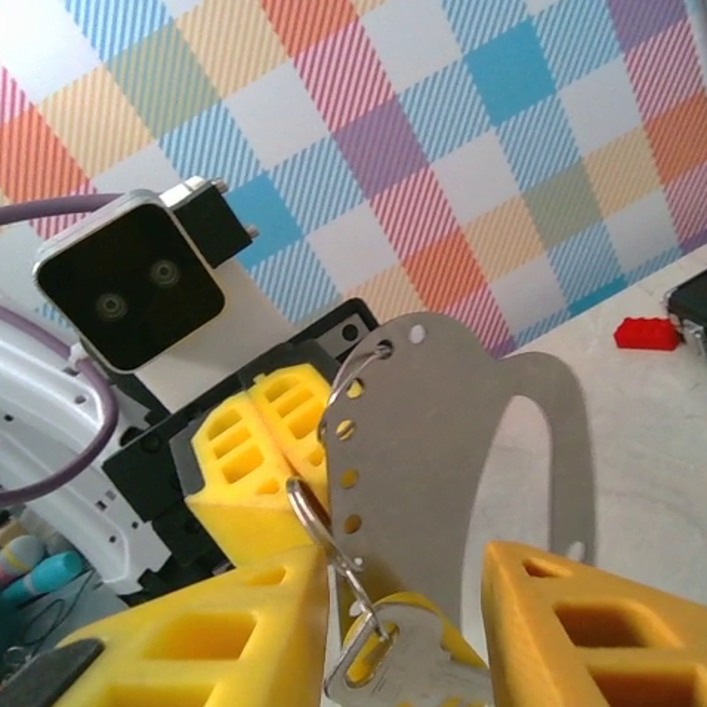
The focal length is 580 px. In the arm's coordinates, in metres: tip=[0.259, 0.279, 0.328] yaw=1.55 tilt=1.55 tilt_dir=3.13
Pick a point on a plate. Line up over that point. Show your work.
Plate: pixel (445, 429)
Going straight down, the gripper lands: below the picture
Gap right in the picture ≈ 0.011 m
Gap up in the picture ≈ 0.033 m
Picture right, in the arm's axes = (cos(yaw), sin(yaw)) = (cos(1.55), sin(1.55)) = (0.021, 1.000)
Picture up, in the arm's axes = (-sin(yaw), cos(yaw)) = (-1.000, 0.021)
Move = gap right × picture right + gap up × picture up = 0.011 × (0.021, 1.000) + 0.033 × (-1.000, 0.021) = (-0.033, 0.012) m
Goal = tip + move = (0.259, 0.279) + (-0.033, 0.012) = (0.226, 0.291) m
Distance to move = √((-0.033)² + 0.012²) = 0.035 m
Already lined up (within 0.02 m)? 0.035 ≥ 0.02, so no
